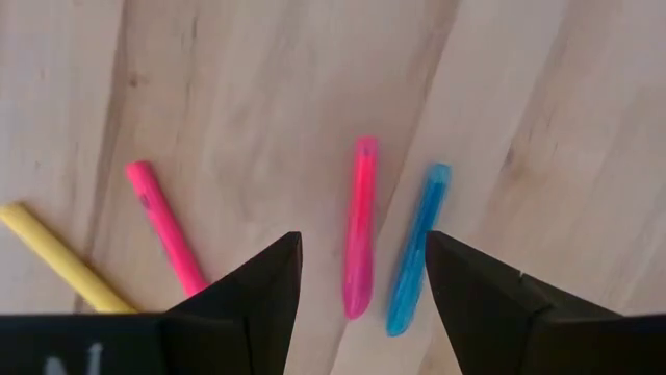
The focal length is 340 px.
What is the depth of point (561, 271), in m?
0.17
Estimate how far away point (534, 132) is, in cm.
15.7
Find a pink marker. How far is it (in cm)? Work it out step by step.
Pixel: (357, 288)
Opposite edges: (357, 317), (363, 138)
Span in pixels = √((363 − 357)² + (317 − 138)²) = 179 px
Real span ≈ 8.8 cm
Depth = focal length × real span ÷ span in pixels = 340 × 8.8 ÷ 179 = 16.7 cm
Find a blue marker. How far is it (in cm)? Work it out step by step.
Pixel: (408, 286)
Opposite edges: (393, 336), (443, 164)
Span in pixels = √((443 − 393)² + (336 − 164)²) = 179 px
Real span ≈ 8.9 cm
Depth = focal length × real span ÷ span in pixels = 340 × 8.9 ÷ 179 = 16.9 cm
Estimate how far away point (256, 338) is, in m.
0.06
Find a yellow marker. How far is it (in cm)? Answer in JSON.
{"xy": [58, 256], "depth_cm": 15.8}
